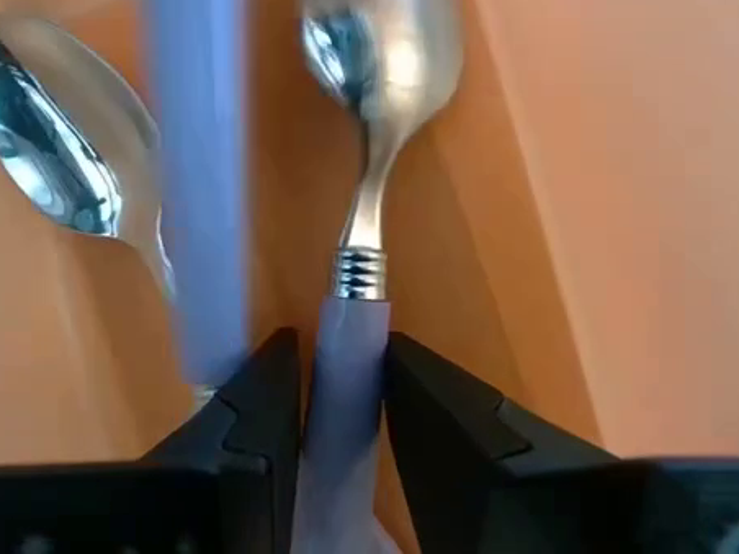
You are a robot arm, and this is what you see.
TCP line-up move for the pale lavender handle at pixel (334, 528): 0.5 cm left; 2.8 cm down
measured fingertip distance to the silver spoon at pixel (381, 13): 6.3 cm
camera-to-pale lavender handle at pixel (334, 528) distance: 10.0 cm
